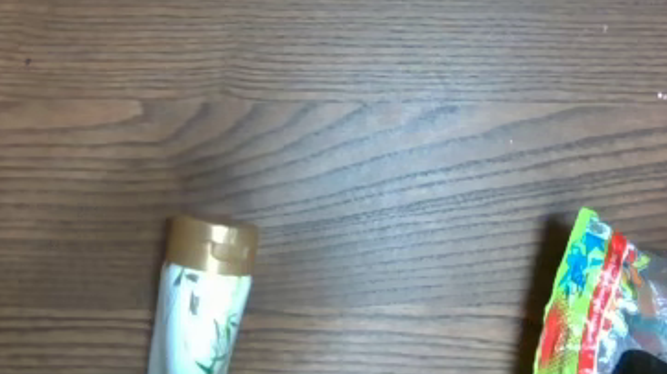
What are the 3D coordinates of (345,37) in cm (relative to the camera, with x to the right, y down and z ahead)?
(0.6, -9.0, 35.9)

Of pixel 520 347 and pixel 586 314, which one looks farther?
pixel 520 347

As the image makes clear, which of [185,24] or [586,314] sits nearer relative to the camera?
[586,314]

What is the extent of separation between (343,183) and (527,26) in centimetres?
14.7

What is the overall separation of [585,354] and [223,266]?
19.3 cm

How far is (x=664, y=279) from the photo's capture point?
33.8 centimetres

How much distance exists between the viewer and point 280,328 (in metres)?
0.349

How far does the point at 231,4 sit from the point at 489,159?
0.180m

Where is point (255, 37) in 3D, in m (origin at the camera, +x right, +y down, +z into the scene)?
(-0.047, -0.089, 0.354)

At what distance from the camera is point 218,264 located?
300 millimetres

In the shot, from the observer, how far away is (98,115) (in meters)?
0.344

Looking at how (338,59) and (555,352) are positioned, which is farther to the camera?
(338,59)

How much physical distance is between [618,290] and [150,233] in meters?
0.259

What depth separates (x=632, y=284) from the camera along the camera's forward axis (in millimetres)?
333

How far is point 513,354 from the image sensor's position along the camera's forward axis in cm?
36.1

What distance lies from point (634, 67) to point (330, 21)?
18.6 centimetres

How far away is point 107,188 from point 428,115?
0.195 m

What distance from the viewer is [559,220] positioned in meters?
0.366

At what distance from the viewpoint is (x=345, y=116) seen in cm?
35.7

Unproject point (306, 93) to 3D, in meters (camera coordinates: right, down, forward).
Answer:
(-0.017, -0.056, 0.355)

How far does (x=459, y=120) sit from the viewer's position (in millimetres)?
363
